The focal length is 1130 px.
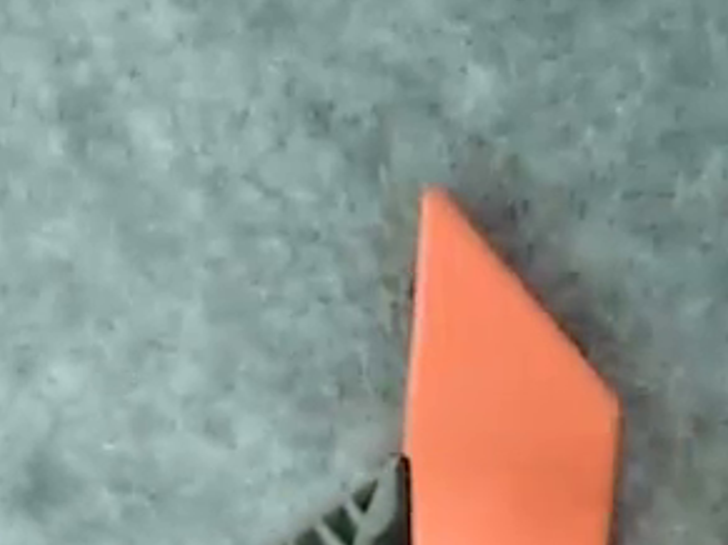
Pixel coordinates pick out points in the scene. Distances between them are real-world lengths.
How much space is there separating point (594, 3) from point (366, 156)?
0.109 ft

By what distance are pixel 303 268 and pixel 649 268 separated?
1.70 inches

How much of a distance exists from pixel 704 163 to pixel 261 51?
56 mm

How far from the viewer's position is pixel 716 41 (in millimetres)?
134

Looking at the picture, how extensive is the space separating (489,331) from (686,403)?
27 millimetres

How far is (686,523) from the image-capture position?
0.14 meters

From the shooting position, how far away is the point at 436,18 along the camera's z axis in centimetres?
14.0

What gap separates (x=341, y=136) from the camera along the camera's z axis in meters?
0.14

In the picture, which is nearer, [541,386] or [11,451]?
[541,386]

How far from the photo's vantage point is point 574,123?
13.7cm

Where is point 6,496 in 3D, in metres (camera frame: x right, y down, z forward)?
(-0.046, 0.029, 0.154)

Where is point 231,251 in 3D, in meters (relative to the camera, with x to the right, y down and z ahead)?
(-0.016, -0.003, 0.147)

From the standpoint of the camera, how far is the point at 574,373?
0.13 metres

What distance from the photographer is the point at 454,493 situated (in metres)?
0.13

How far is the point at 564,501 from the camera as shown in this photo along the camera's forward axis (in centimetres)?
13.1

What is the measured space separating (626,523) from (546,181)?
0.145 ft

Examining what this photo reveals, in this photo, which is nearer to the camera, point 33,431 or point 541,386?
point 541,386

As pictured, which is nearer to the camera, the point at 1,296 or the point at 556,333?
the point at 556,333

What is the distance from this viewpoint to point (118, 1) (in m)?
0.15

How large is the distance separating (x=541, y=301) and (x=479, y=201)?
0.048 ft

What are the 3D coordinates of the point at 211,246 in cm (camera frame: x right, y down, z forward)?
(-1.9, -0.3, 14.7)
